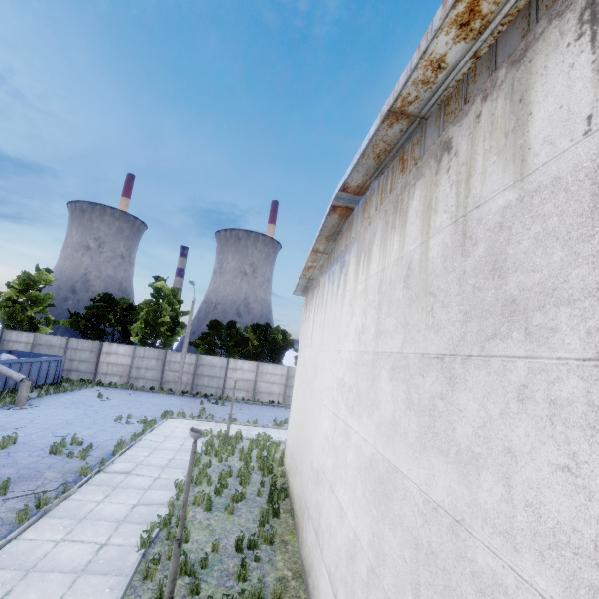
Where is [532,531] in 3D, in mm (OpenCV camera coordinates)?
(1436, 1430, 1934)

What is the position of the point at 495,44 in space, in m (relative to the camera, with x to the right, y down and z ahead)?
(1.91, -2.48, 3.11)

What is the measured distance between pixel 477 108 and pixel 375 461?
174 inches

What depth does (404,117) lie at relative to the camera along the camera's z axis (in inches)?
174

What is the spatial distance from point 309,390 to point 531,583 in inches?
338

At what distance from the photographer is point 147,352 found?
29.8m

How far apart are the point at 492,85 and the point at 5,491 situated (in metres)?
14.2

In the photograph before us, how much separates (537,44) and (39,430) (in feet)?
66.7

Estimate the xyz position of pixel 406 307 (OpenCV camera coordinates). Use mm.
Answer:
(1405, 113, 4170)

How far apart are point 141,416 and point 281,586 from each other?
15489 mm

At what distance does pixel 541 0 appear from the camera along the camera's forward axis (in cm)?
257

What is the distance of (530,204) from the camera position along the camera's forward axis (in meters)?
2.36

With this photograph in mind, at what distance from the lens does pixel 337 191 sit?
23.7 feet

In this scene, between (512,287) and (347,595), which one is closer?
(512,287)

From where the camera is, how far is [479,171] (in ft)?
9.99

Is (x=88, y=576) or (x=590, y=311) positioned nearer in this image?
(x=590, y=311)

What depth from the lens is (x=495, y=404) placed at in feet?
7.84

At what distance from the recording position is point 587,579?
5.23 feet

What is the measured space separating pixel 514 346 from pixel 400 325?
1978mm

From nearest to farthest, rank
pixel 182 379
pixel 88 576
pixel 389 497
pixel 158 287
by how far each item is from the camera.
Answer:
pixel 389 497 → pixel 88 576 → pixel 182 379 → pixel 158 287

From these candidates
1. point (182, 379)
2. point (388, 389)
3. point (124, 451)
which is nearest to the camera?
point (388, 389)

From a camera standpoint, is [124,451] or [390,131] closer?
[390,131]

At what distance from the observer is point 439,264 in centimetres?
350
